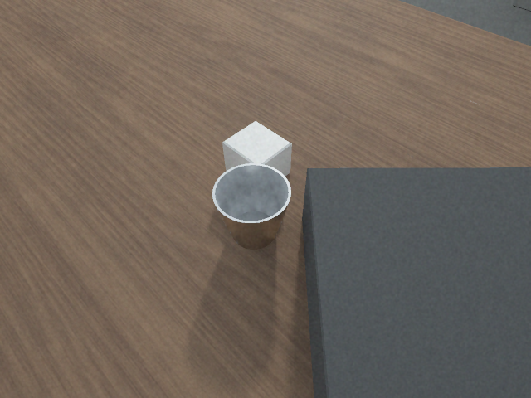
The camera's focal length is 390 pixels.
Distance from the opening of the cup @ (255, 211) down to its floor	1.5 inches
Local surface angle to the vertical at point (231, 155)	1°
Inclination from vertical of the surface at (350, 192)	90°
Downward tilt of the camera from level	50°
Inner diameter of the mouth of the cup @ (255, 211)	1.8 inches
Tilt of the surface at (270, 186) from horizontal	79°
